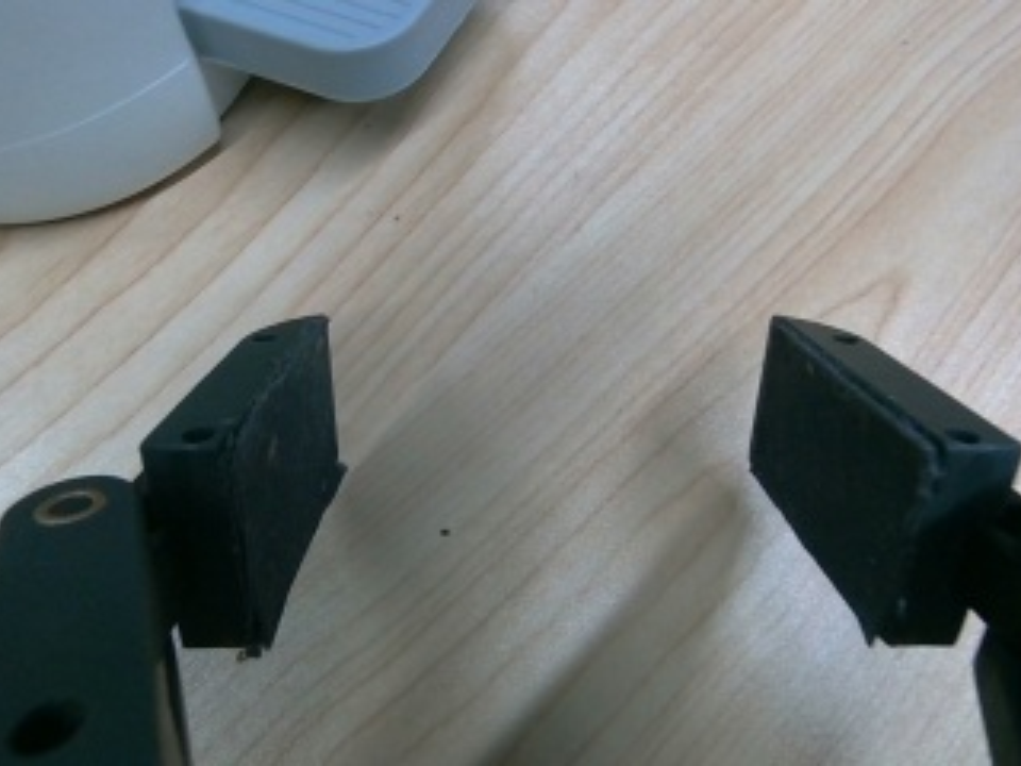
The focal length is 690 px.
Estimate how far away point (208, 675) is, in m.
0.098
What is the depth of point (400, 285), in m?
0.123
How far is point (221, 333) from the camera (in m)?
0.119
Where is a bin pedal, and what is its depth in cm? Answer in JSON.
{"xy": [323, 43], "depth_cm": 10.5}
